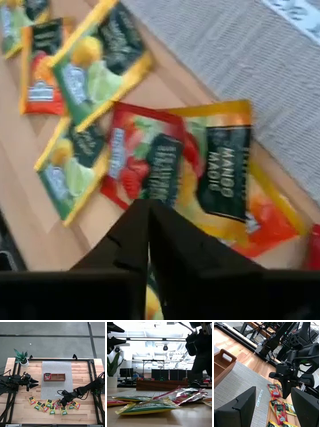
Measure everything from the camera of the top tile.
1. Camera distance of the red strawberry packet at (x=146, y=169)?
The distance between the lens and the red strawberry packet at (x=146, y=169) is 174 mm.
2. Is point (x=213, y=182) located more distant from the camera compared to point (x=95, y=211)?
nope
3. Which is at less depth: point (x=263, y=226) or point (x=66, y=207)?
Between point (x=263, y=226) and point (x=66, y=207), the one more in the foreground is point (x=263, y=226).
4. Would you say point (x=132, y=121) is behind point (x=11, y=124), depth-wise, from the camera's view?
nope
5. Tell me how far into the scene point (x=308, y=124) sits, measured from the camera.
The range from the camera to point (x=308, y=124) is 134 mm.
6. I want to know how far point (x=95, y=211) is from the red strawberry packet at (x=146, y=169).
The distance of point (x=95, y=211) from the red strawberry packet at (x=146, y=169) is about 63 mm.
